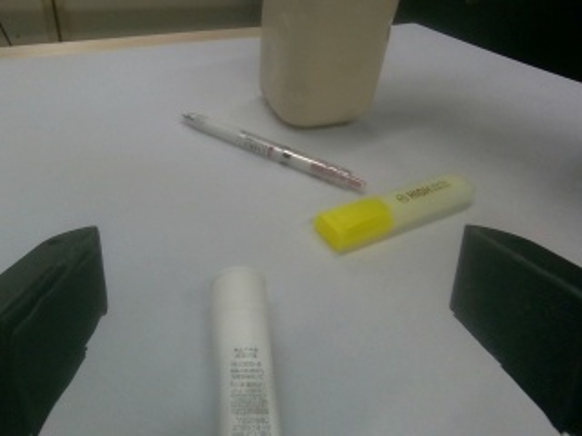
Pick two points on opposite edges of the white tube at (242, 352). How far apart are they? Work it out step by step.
True size ≈ 2.0 cm
Edge pixels: (215, 355), (270, 350)
Size in the image = √((270 - 215)² + (355 - 350)²) = 55 px
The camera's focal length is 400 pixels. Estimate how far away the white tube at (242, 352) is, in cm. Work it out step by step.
Distance = focal length · true size / size in the image = 400 · 2.0 / 55 = 14.5 cm
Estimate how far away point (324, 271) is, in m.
0.21
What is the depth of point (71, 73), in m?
0.36
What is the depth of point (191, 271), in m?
0.20
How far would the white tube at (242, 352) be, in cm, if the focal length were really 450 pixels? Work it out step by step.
Distance = focal length · true size / size in the image = 450 · 2.0 / 55 = 16.4 cm
